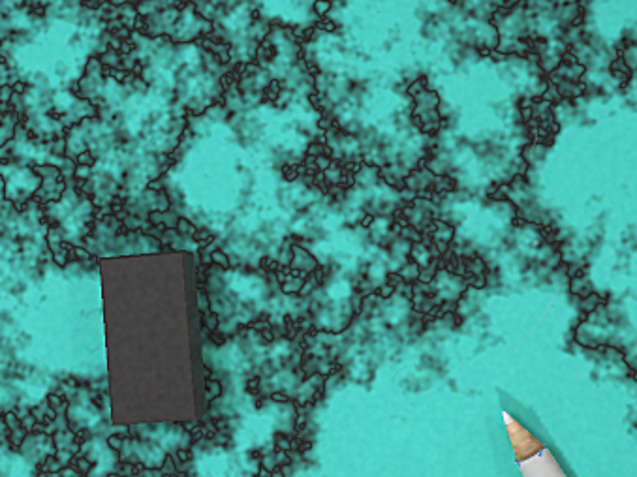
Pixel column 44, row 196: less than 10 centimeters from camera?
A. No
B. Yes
A
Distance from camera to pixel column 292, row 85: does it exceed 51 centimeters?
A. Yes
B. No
B
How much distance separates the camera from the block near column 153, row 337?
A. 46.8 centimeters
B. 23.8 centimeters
B
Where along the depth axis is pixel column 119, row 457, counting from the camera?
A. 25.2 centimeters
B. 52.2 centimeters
A
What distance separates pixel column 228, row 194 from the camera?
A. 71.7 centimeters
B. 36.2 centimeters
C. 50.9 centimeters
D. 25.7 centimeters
D
